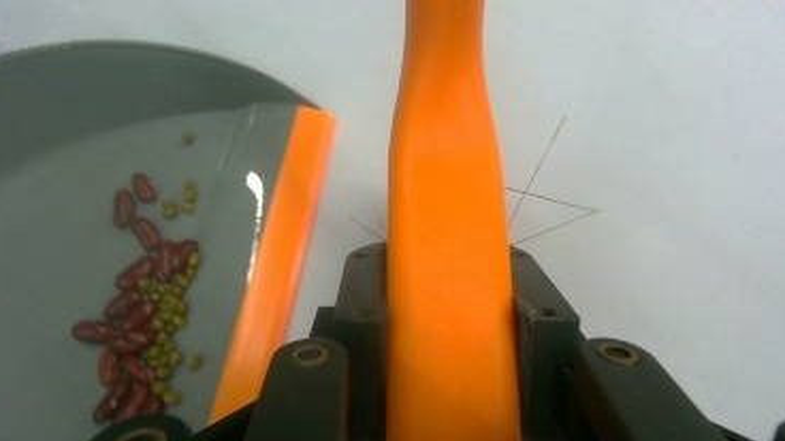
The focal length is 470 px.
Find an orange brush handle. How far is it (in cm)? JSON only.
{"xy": [453, 435], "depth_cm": 7.4}
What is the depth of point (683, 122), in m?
0.203
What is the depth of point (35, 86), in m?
0.177
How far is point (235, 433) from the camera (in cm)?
6.6
